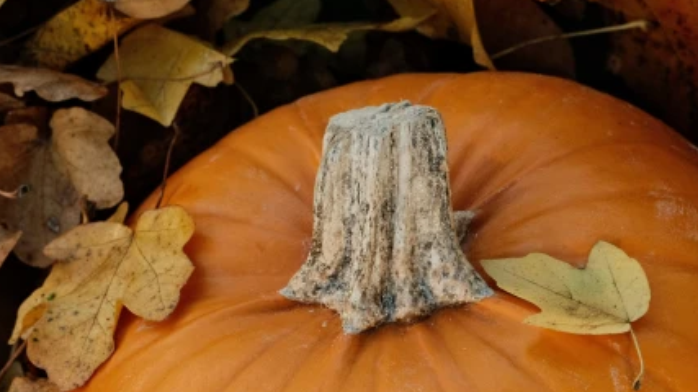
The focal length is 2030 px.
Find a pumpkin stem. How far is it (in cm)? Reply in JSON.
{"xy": [384, 222], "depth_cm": 64.6}
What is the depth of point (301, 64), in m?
0.827
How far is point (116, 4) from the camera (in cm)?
74.8
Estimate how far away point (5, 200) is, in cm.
75.7
